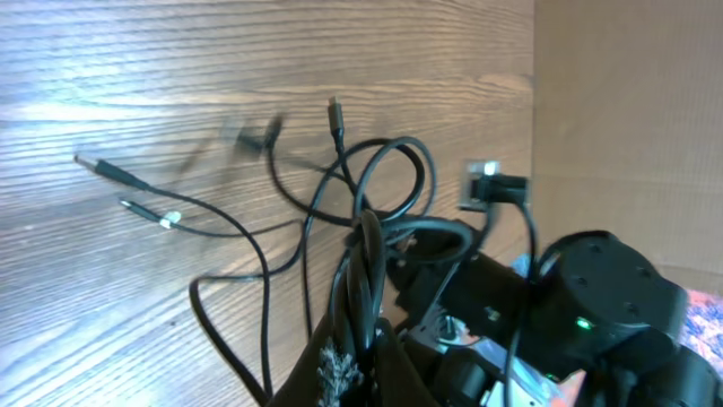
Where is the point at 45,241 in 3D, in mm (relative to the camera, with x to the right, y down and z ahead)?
(-232, 27, 266)

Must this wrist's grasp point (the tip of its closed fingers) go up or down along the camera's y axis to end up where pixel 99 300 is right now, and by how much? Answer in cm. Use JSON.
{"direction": "down", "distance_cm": 4.4}

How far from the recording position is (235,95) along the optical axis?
0.353m

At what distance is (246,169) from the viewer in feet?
1.216

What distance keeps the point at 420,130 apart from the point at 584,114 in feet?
1.492

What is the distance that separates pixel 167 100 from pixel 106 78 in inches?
1.77

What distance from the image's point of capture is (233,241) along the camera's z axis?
0.370m

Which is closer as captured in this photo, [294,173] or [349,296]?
[349,296]

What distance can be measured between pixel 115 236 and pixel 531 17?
872 millimetres

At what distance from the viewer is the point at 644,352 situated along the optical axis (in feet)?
0.731

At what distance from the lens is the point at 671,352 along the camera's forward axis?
0.211m

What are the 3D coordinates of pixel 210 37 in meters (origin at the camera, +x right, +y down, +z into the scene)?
(-0.138, -0.151, 0.330)

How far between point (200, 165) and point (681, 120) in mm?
827

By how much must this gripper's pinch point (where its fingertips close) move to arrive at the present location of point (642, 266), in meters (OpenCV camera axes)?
(0.170, 0.004, 0.125)

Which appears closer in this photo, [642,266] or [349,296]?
[349,296]

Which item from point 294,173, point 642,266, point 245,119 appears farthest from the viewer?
point 294,173

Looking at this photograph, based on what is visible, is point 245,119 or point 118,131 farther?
point 245,119

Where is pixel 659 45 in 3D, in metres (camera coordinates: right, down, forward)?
(0.548, -0.292, 0.671)

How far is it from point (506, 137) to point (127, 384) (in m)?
0.750

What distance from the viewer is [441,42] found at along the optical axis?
22.64 inches

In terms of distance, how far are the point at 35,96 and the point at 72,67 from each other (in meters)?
0.032

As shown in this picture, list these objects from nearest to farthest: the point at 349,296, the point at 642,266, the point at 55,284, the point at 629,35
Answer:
the point at 349,296
the point at 642,266
the point at 55,284
the point at 629,35

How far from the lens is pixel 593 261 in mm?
222

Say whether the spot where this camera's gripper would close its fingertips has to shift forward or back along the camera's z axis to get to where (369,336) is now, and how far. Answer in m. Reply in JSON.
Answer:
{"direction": "back", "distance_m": 0.018}

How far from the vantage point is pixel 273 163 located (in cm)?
39.2

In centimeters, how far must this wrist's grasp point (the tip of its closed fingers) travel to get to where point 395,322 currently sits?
50.4

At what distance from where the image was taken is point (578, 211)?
84.6 centimetres
